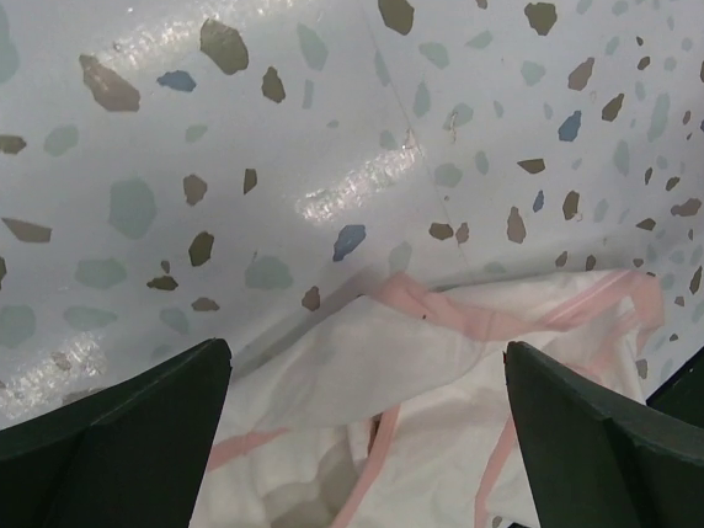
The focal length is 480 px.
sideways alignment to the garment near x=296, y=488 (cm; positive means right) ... -3.9
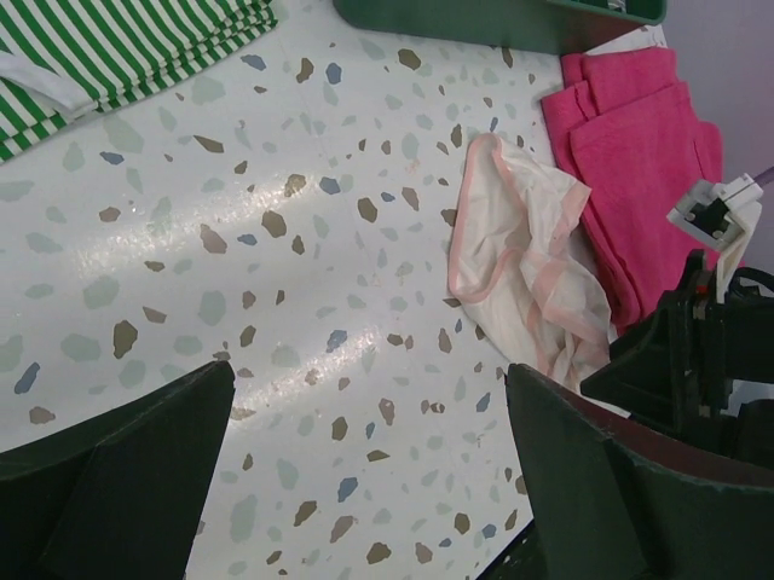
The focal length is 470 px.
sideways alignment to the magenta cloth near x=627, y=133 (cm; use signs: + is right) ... 24.4
